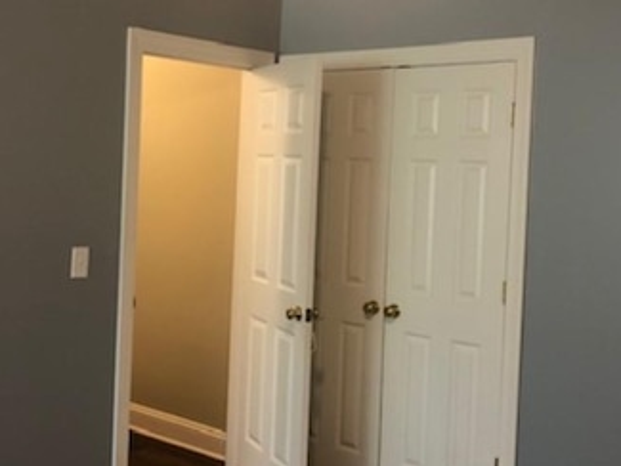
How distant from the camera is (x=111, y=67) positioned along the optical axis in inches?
143

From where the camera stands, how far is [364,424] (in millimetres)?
4165

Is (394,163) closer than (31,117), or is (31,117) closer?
(31,117)

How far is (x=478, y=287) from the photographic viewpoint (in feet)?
12.4

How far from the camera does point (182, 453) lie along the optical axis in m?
4.73

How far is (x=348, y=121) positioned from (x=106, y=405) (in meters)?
1.67

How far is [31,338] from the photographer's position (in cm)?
345

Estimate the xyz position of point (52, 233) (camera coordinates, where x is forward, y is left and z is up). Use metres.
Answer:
(3.49, 1.02, 0.00)

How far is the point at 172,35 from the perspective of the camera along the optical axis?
3.83 metres

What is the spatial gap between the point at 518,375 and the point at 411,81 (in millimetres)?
1315

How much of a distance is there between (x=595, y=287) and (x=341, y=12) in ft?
5.51

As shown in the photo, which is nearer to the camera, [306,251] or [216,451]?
[306,251]

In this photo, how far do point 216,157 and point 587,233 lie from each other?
201 cm

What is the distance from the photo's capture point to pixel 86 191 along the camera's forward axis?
359cm

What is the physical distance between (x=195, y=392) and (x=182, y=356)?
8.5 inches

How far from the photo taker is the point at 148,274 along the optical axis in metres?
5.12

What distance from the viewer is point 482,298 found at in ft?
12.4

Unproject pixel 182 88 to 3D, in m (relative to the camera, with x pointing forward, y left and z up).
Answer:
(4.84, 0.70, 0.79)

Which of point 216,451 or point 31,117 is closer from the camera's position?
point 31,117

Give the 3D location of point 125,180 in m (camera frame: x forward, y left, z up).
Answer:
(3.72, 0.78, 0.22)

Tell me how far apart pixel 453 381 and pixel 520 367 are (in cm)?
32
